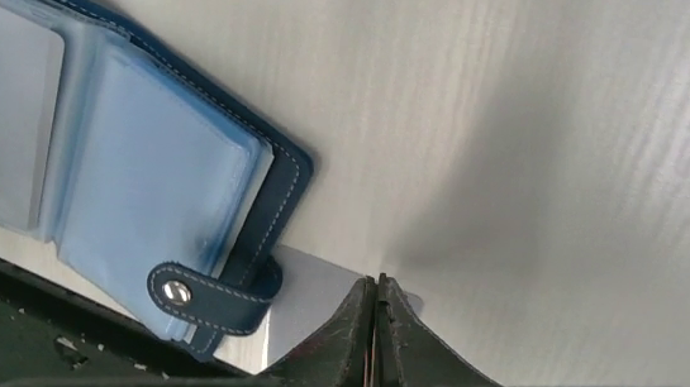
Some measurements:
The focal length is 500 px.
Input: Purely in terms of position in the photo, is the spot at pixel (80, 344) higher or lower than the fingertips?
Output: lower
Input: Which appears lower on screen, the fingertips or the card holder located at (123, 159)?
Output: the fingertips
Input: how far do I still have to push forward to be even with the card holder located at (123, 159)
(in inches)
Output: 1.6
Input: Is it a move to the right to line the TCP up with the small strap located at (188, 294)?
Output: no
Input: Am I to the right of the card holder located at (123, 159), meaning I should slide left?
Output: yes
